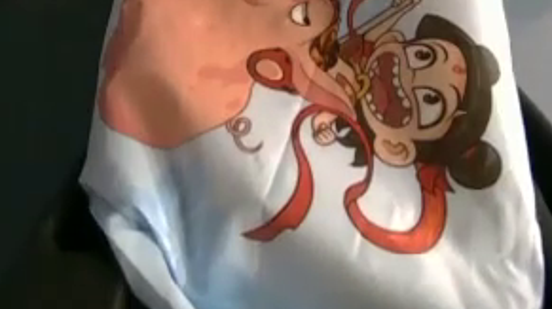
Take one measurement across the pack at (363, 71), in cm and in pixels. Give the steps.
Physical size ≈ 6.8 cm
Endpoints: (103, 58), (512, 79)
Size in pixels = √((512 - 103)² + (79 - 58)²) = 410 px
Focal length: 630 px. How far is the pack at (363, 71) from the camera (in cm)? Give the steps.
Depth = focal length · physical size / size in pixels = 630 · 6.8 / 410 = 10.4 cm
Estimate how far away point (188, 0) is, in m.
0.114
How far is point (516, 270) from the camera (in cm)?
8.7
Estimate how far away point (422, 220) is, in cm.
9.0
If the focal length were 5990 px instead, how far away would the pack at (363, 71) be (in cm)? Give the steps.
Depth = focal length · physical size / size in pixels = 5990 · 6.8 / 410 = 99.3 cm
